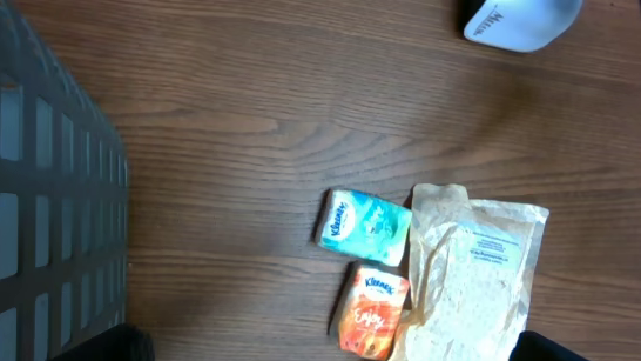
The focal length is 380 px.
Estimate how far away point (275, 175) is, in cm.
34.1
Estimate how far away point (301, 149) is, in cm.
34.5
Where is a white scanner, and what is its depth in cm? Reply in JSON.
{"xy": [521, 19], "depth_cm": 33.6}
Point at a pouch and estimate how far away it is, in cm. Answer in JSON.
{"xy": [461, 312], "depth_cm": 33.8}
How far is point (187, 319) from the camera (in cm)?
32.7
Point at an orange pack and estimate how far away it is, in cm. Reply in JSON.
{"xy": [376, 312], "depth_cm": 33.3}
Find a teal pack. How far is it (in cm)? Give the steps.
Pixel: (364, 225)
Endpoints: (318, 213), (405, 238)
Apparent size = sqrt((405 - 318)^2 + (238 - 213)^2) = 91 px
Actual size: about 7.9 cm
Distance = focal length * actual size / apparent size = 380 * 7.9 / 91 = 33.0 cm
